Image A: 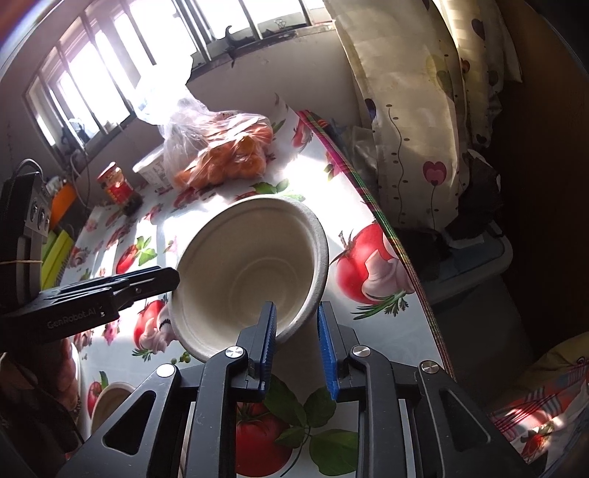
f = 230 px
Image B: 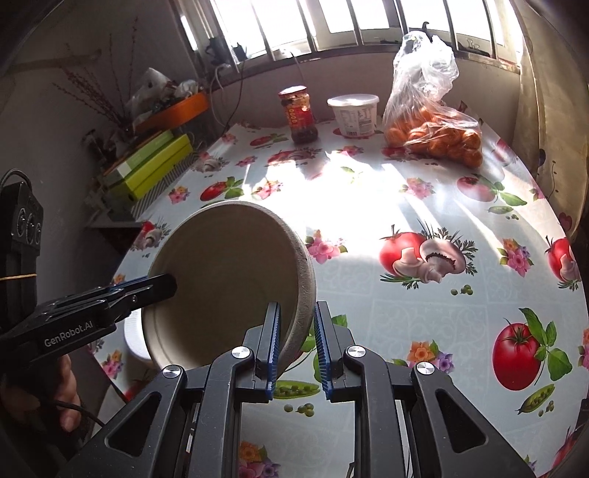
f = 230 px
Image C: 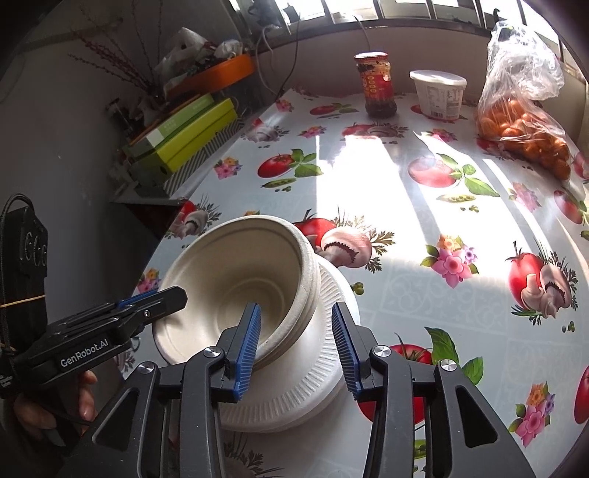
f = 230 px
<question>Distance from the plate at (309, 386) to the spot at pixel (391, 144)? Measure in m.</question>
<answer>Approximately 0.339 m</answer>
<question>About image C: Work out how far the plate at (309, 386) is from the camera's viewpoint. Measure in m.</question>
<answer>Approximately 0.129 m</answer>
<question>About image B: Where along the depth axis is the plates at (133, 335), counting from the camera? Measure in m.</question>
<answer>Approximately 0.209 m</answer>
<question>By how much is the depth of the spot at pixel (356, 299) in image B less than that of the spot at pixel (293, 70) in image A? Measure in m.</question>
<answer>0.231 m</answer>
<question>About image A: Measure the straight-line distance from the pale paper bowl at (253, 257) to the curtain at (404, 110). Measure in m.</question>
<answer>Approximately 0.312 m</answer>
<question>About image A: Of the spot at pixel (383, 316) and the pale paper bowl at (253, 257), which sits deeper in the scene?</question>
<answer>The pale paper bowl at (253, 257)</answer>
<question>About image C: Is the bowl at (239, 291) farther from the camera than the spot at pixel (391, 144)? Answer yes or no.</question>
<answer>No</answer>
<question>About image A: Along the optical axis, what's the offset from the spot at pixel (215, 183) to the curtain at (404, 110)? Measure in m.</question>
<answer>Approximately -0.082 m</answer>
